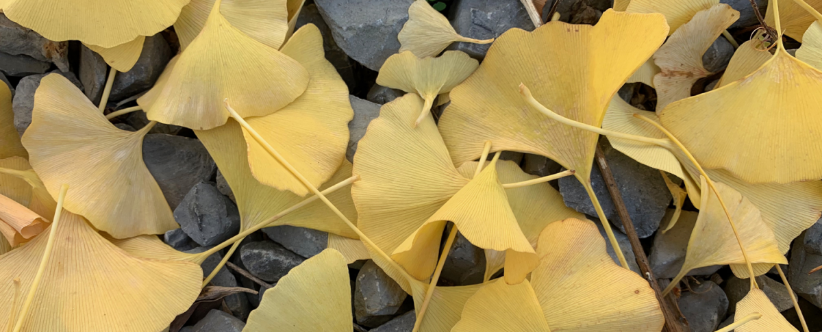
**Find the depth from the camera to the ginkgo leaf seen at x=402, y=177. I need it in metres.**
Approximately 0.206 metres

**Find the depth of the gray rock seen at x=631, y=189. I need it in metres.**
Approximately 0.221 metres

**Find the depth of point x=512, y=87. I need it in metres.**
Approximately 0.212 metres

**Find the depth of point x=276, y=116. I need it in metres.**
Approximately 0.215 metres

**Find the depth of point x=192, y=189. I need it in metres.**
Approximately 0.222 metres

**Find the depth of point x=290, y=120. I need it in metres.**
Approximately 0.215 metres

